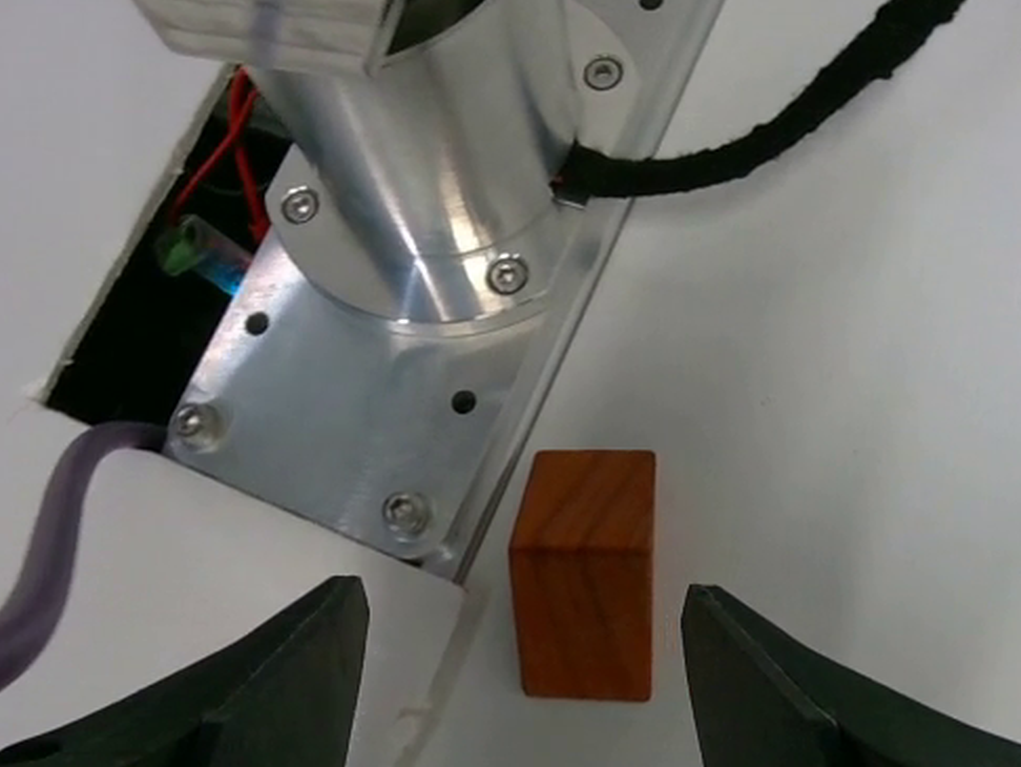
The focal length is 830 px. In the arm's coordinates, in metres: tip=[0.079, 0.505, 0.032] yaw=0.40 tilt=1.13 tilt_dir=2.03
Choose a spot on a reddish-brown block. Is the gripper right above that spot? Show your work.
Reddish-brown block: pixel (580, 555)
Where the gripper would land: (537, 630)
Error right in the image ≈ 0.011 m
Error up in the image ≈ 0.013 m
Image right, in the arm's axes = (cos(yaw), sin(yaw)) = (cos(0.40), sin(0.40)) = (0.921, 0.389)
Image up, in the arm's axes = (-sin(yaw), cos(yaw)) = (-0.389, 0.921)
Move = error right * image right + error up * image up = 0.011 * (0.921, 0.389) + 0.013 * (-0.389, 0.921) = (0.005, 0.016) m
Goal = tip + move = (0.079, 0.505) + (0.005, 0.016) = (0.084, 0.521) m
Distance to move = sqrt(0.005^2 + 0.016^2) = 0.017 m
Lined up (within 0.02 m)? 0.017 < 0.02, so yes
